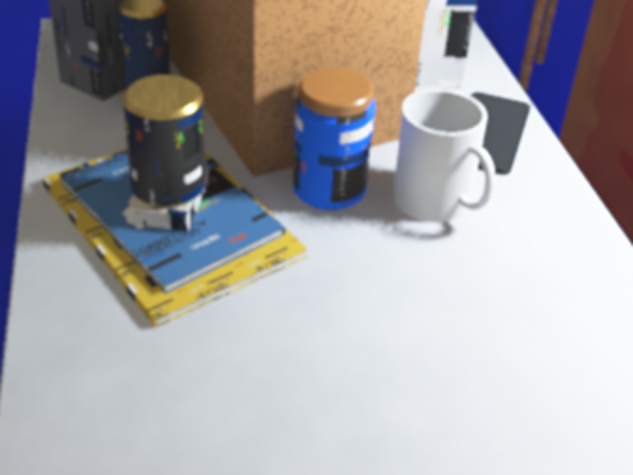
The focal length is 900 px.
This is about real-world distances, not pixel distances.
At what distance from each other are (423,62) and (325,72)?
25.6 cm

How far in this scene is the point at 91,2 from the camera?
995 millimetres

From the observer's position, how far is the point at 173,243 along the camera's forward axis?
866 millimetres

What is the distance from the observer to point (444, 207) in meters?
0.926

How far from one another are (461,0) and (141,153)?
0.461 m

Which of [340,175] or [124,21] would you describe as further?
[124,21]

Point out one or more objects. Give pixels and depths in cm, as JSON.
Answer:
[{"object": "can", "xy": [166, 139], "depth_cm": 81.5}, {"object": "jar", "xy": [333, 137], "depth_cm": 87.7}]

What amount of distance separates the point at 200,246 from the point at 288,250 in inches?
3.37

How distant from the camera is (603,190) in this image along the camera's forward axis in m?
1.435

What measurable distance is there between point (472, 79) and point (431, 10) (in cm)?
13.4

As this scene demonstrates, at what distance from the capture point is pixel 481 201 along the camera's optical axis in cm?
89.6

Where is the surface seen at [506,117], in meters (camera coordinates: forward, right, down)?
(1.085, 0.232, -0.147)

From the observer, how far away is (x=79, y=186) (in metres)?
0.924

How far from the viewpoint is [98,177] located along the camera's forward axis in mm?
937

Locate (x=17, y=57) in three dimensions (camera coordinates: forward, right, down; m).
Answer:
(2.610, -0.879, -0.530)

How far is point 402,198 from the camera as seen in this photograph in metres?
0.939
